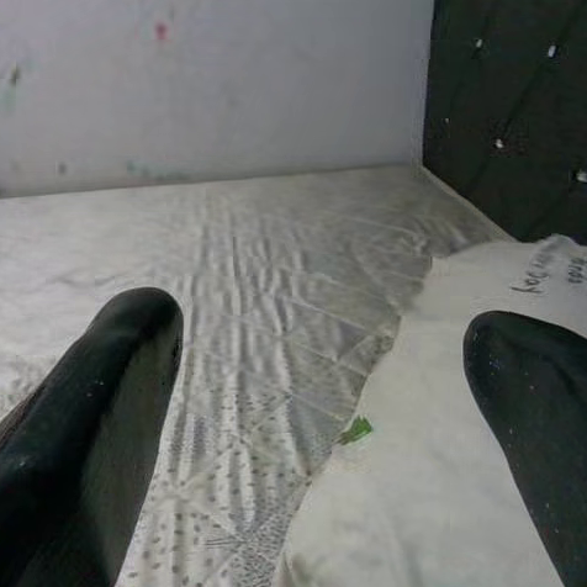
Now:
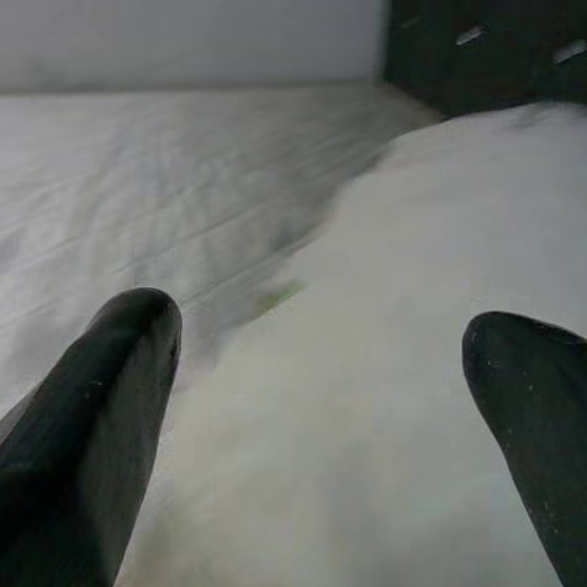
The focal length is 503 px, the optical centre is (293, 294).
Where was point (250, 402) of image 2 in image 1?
[352, 512]
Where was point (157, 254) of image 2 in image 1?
[254, 359]
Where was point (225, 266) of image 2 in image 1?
[305, 370]
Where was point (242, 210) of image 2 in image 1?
[313, 313]
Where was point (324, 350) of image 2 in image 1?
[392, 483]
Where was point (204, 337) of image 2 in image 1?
[297, 433]
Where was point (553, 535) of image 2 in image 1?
on the gripper
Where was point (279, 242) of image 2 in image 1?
[344, 345]
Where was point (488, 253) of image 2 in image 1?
hidden
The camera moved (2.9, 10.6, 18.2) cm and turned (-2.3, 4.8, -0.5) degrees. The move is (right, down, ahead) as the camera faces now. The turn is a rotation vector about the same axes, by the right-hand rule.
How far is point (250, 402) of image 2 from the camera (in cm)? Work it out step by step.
Match in image 1: (352, 512)
Lens distortion: small
Without the rotation = (352, 512) rotated by (2.3, -4.8, 0.5) degrees = (307, 487)
Disparity in y = 487 - 402 = 85 px
Pixels from centre = 487 - 294 = 193 px
Depth = (focal length · move down - pixels from centre · move ahead) / disparity = (503 · 10.6 - 193 · 18.2) / 85 = (5331.8 - 3512.6) / 85 = 1819.2 / 85 = 21.4 cm
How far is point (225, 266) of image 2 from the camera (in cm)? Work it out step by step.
Match in image 1: (305, 370)
Lens distortion: small
Without the rotation = (305, 370) rotated by (2.3, -4.8, 0.5) degrees = (262, 349)
Disparity in y = 349 - 266 = 83 px
Pixels from centre = 349 - 294 = 55 px
Depth = (focal length · move down - pixels from centre · move ahead) / disparity = (503 · 10.6 - 55 · 18.2) / 83 = (5331.8 - 1001) / 83 = 4330.8 / 83 = 52.2 cm
